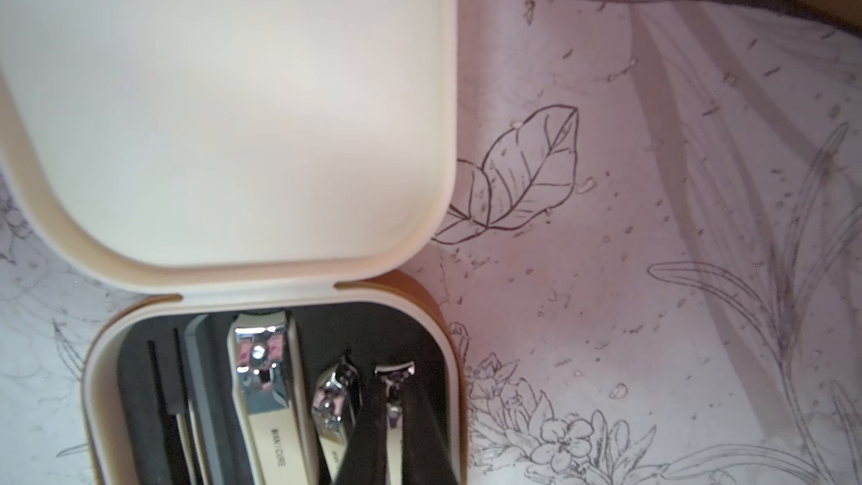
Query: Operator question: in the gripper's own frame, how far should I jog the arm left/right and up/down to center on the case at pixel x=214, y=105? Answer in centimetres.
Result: The gripper should go 4.2 centimetres to the left and 7.5 centimetres up.
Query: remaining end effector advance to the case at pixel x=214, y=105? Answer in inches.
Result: Roughly 0.5 inches ahead of the tips.
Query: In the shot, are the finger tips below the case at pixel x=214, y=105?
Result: Yes.
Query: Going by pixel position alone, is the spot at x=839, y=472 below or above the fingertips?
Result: In the frame, the spot at x=839, y=472 is below the fingertips.
